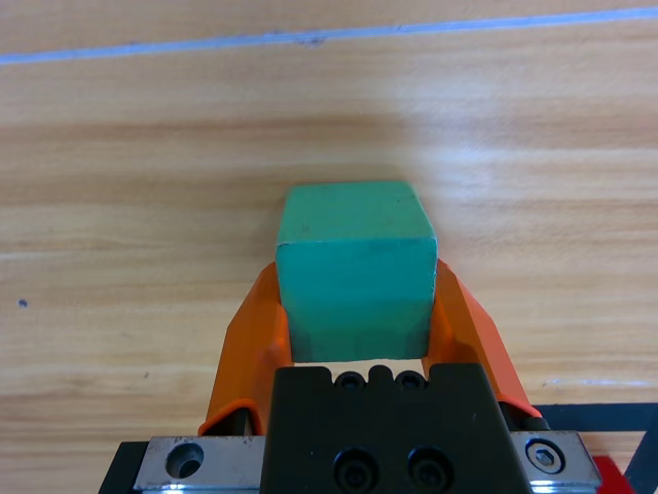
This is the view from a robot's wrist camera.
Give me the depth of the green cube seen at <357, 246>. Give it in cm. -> 10.2 centimeters.
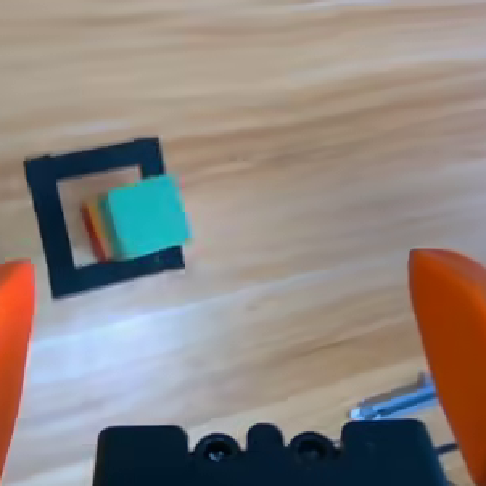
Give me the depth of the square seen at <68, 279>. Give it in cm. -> 45.9 centimeters.
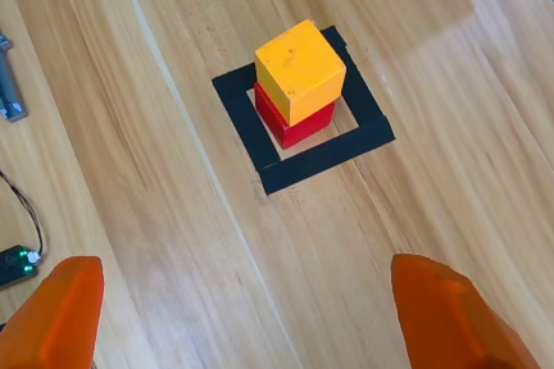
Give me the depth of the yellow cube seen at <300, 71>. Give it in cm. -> 29.8 centimeters.
